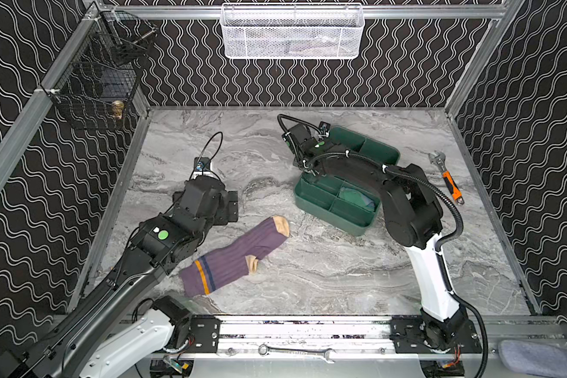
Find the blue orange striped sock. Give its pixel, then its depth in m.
(344, 192), 0.935 m
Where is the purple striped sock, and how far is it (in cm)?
(209, 272), 84.8 cm
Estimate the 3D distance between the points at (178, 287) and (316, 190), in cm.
44.9
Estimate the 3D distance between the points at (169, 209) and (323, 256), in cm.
47.6
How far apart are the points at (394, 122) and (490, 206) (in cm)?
41.0
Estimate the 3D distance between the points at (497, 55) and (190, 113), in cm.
105.3
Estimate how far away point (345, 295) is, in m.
0.820
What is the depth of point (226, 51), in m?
0.927
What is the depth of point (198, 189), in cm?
54.8
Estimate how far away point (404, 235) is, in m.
0.572
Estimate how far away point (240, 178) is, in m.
1.039
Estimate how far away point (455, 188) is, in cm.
100.0
